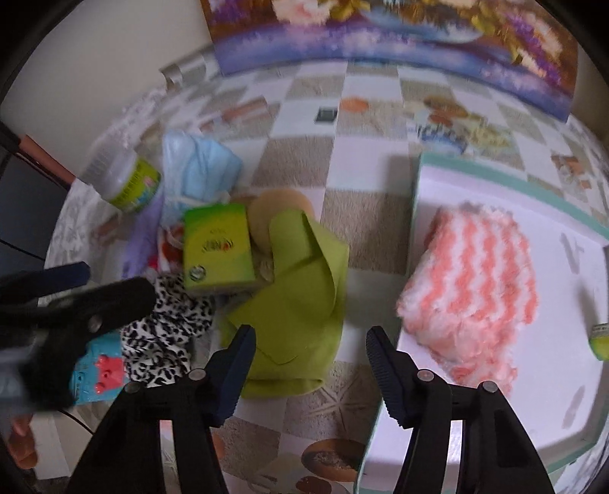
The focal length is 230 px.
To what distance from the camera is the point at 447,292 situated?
95 millimetres

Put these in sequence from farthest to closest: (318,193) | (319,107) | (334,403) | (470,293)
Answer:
(319,107) → (318,193) → (334,403) → (470,293)

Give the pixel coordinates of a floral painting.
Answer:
(399, 38)

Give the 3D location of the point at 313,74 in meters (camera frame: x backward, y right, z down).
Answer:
(-0.228, 0.006, -0.252)

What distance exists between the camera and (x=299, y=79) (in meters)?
0.229

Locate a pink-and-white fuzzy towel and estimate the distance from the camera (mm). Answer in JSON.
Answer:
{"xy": [472, 289], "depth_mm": 96}

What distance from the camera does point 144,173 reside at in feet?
0.585

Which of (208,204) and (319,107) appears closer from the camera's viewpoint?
(208,204)

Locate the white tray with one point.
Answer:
[555,272]

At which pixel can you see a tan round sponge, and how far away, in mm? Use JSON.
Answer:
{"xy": [266, 209], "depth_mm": 165}

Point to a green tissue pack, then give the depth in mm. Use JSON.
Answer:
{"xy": [217, 250], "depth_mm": 145}

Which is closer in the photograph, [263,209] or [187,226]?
[187,226]

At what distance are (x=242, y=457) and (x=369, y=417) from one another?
0.104 meters

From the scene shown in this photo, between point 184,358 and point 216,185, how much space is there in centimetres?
14.1

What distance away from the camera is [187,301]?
0.471ft

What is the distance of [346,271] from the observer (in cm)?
14.7

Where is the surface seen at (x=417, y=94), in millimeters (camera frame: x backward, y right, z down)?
(-188, 122, -196)

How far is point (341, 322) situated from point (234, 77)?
389 mm

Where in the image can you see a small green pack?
[601, 338]

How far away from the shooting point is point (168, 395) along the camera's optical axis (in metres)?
0.063

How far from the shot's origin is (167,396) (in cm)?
6.3

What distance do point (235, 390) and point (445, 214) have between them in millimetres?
129

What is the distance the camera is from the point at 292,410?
0.138 meters
